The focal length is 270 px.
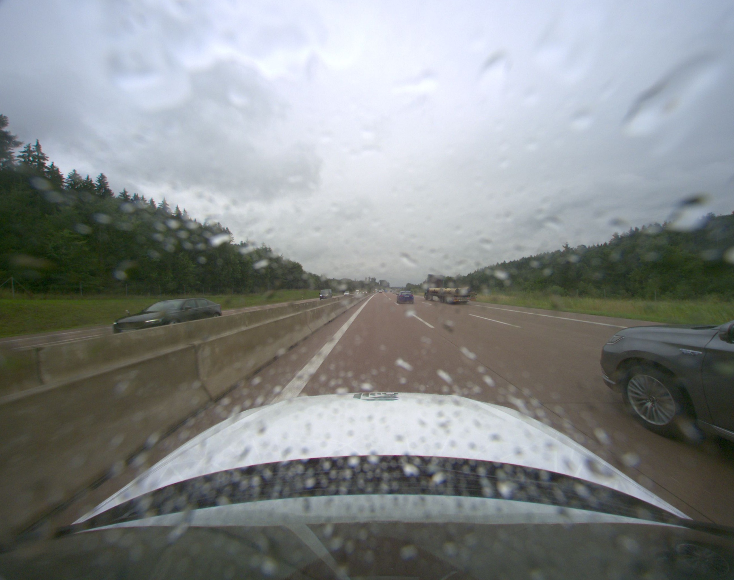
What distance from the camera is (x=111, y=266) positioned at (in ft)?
120

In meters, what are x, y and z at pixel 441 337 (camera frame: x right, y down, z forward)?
(2.25, 1.56, 8.92)

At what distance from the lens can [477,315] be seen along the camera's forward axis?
16179 mm

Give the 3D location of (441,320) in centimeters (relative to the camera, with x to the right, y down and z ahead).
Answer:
(342, 159, 1360)

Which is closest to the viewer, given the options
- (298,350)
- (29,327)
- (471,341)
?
(298,350)

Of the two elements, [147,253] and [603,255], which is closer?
[147,253]

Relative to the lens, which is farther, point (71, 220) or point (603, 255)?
point (603, 255)

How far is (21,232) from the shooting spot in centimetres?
2808

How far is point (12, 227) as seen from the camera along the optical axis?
27.4 m

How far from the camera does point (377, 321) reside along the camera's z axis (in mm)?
13804

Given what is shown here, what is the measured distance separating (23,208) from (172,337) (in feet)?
133

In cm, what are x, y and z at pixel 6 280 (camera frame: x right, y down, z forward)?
(-3545, -76, 2663)

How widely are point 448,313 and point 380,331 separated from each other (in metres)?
8.98

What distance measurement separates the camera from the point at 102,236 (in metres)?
37.9

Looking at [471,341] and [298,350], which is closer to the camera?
[298,350]

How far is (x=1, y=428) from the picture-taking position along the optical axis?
1801 mm

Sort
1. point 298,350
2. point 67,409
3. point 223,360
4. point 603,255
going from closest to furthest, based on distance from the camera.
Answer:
point 67,409
point 223,360
point 298,350
point 603,255

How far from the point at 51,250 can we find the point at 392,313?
3779 cm

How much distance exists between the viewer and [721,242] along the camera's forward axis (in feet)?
133

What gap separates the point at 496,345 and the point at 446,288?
87.1 ft

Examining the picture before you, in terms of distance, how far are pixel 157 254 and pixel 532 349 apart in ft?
186

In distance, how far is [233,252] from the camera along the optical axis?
66.7 meters

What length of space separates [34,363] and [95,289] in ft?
133
